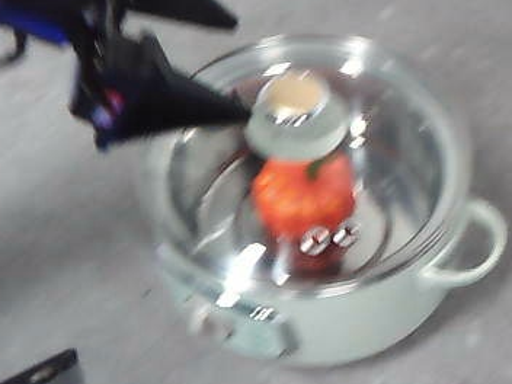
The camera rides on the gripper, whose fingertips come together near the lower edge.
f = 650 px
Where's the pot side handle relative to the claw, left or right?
right
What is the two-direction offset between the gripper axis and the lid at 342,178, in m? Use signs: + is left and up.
-0.023, -0.063
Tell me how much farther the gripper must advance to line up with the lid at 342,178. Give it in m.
0.365
